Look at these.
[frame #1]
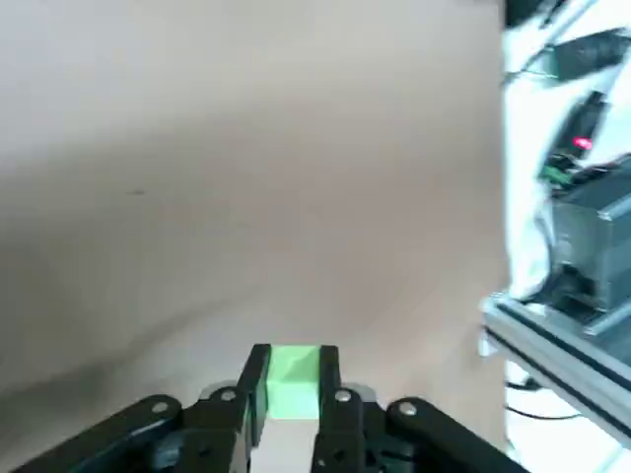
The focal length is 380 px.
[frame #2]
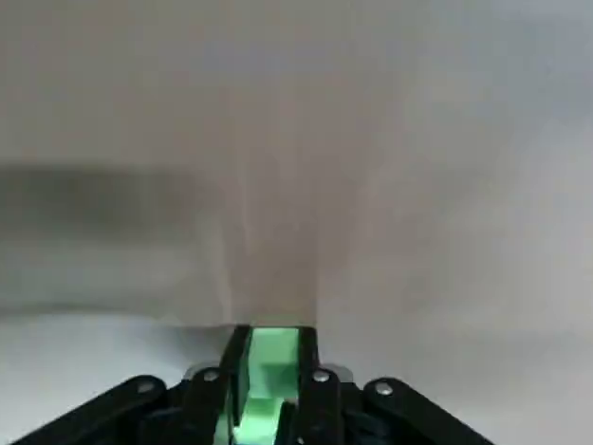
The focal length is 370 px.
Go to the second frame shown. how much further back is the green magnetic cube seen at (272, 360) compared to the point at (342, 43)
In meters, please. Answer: About 0.021 m
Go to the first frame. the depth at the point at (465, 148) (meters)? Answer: About 0.330 m
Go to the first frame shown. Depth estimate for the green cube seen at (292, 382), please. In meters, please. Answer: About 0.130 m
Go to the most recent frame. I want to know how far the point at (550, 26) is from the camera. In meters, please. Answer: About 0.105 m
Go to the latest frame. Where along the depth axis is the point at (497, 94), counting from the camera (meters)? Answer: About 0.113 m
